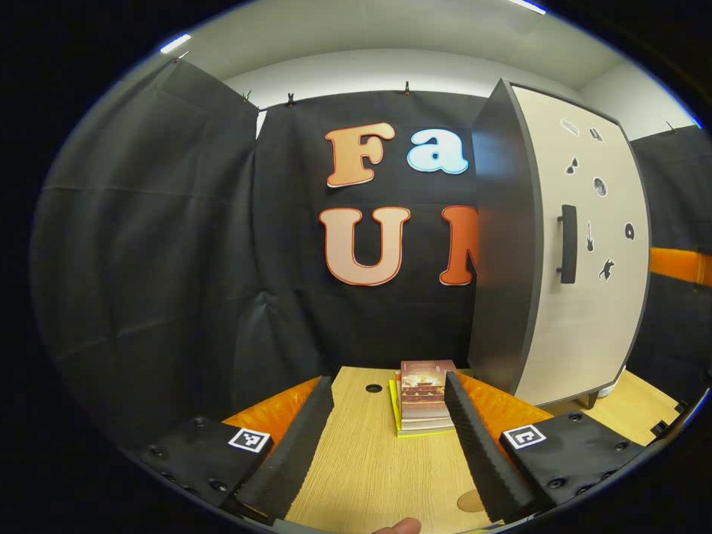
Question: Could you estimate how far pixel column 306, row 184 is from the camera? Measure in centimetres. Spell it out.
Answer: ninety centimetres

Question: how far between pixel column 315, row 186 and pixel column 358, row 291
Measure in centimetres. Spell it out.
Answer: forty-nine centimetres

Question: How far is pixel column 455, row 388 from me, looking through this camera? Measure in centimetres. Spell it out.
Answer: eleven centimetres

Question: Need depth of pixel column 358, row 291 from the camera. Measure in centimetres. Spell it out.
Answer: eighty-eight centimetres

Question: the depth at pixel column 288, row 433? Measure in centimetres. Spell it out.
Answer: eight centimetres

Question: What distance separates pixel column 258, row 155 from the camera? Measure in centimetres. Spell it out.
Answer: eighty-six centimetres

